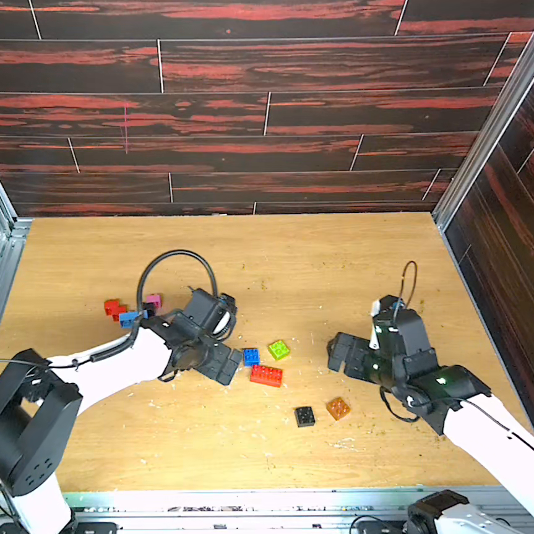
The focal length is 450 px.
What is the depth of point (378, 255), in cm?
115.9
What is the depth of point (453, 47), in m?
0.88
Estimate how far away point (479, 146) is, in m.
1.04
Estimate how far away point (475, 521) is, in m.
0.60
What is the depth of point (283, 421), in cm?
89.2
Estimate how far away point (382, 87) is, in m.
0.95
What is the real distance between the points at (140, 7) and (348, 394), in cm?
84.2
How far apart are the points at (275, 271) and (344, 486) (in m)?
0.49
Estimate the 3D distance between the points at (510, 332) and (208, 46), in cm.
87.9
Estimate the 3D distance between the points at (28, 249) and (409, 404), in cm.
95.5
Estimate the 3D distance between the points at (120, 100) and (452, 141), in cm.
76.9
